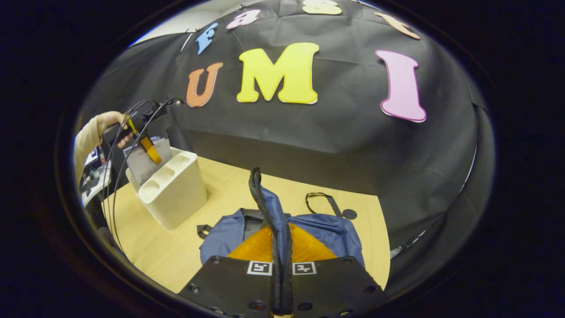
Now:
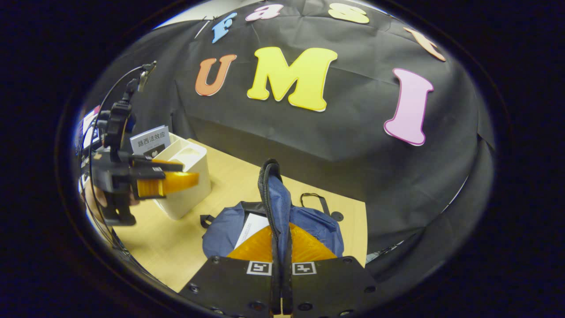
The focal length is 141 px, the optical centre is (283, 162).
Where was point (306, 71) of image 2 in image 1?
[291, 66]
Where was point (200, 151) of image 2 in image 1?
[190, 157]
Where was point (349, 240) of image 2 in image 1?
[367, 239]
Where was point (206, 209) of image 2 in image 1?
[203, 218]
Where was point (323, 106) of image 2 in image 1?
[314, 97]
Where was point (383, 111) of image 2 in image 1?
[376, 93]
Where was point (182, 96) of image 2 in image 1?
[175, 111]
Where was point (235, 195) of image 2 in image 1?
[234, 203]
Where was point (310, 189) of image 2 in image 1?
[315, 189]
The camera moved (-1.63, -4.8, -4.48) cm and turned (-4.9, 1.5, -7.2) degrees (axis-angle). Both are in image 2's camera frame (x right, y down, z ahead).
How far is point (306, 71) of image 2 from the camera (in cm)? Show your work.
In image 1: (291, 66)
Lens distortion: too large to triangulate
Depth by eye: about 45.0 cm
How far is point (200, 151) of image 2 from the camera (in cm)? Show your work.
In image 1: (190, 157)
Lens distortion: too large to triangulate
Depth by eye: about 41.3 cm
